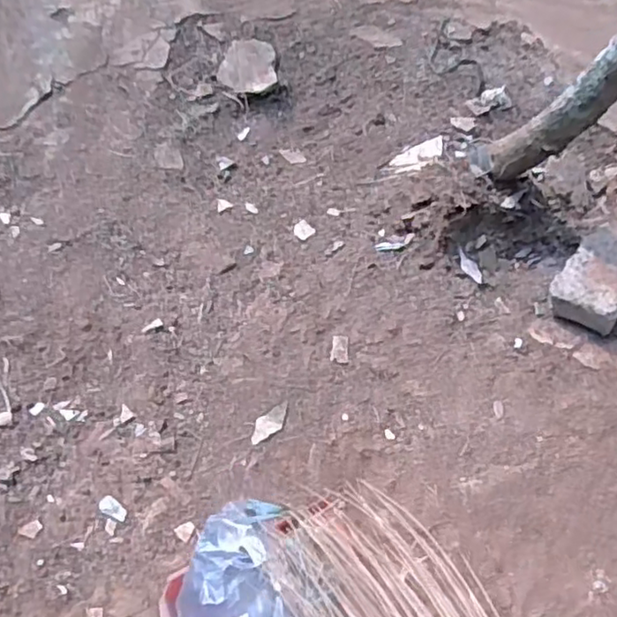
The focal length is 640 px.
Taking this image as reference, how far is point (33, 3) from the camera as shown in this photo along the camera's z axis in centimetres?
144.7

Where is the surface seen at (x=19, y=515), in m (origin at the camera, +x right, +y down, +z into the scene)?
(-0.446, 0.319, 0.977)

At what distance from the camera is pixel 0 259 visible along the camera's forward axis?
1176 millimetres

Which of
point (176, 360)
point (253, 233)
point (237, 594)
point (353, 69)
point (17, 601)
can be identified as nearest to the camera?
point (237, 594)

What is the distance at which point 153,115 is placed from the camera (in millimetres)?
1359

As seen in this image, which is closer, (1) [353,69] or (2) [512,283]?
(2) [512,283]

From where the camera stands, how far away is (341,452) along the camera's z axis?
41.45 inches

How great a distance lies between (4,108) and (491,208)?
1.00m

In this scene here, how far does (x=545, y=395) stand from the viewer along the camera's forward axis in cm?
108.6

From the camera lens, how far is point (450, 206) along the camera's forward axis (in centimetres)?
117.8

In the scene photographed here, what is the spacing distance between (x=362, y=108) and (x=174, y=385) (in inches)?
31.07

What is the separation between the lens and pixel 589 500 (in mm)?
1004

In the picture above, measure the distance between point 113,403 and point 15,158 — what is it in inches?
22.13

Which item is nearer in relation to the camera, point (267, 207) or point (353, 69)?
point (267, 207)

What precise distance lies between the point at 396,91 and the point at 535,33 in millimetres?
398

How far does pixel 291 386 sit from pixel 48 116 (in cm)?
76.9

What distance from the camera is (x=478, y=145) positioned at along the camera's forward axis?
1.26 meters

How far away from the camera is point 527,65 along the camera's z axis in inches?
59.49

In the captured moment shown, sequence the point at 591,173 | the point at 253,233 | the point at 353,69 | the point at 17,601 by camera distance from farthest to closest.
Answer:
the point at 353,69 > the point at 591,173 > the point at 253,233 > the point at 17,601

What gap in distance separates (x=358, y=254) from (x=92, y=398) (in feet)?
1.78

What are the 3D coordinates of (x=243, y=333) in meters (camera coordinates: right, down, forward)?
(-0.115, 0.044, 1.120)

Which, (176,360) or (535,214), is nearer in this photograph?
(176,360)

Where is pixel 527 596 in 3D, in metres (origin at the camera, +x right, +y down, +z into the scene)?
(0.326, 0.429, 0.942)
